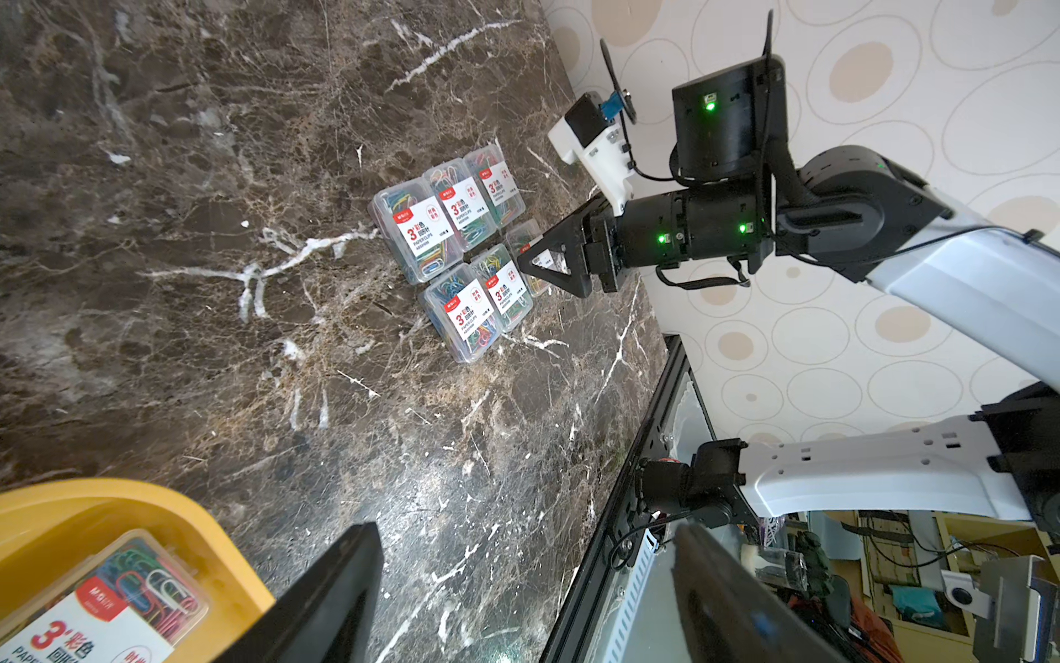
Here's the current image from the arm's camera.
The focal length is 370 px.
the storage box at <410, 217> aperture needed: 5.4 cm.
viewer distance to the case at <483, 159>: 35.9 cm.
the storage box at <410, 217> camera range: 28.6 cm.
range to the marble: 21.1 cm.
